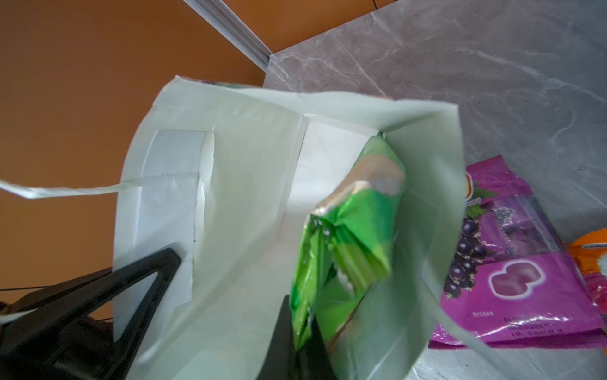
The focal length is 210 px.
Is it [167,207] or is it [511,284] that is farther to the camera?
[511,284]

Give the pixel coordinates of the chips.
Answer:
(345, 231)

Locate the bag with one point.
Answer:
(229,148)

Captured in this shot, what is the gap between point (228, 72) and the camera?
594 mm

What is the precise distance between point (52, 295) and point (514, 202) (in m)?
0.360

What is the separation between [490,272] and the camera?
0.202m

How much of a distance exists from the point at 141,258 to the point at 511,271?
1.004 ft

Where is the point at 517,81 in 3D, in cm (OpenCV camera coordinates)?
(28.3, -12.4, 27.1)

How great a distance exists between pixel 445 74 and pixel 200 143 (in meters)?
0.368

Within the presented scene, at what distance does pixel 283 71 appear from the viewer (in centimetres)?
58.5

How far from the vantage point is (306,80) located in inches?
20.38

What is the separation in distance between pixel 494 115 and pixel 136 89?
2.048 ft

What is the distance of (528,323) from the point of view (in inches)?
7.06

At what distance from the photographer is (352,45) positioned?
17.90 inches

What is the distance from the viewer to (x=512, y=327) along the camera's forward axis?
18.5cm

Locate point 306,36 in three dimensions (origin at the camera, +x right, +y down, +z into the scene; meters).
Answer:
(0.027, -0.371, 0.567)

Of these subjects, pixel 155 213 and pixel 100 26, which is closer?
pixel 155 213

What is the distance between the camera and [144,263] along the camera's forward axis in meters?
0.146

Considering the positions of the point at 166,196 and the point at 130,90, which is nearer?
the point at 166,196
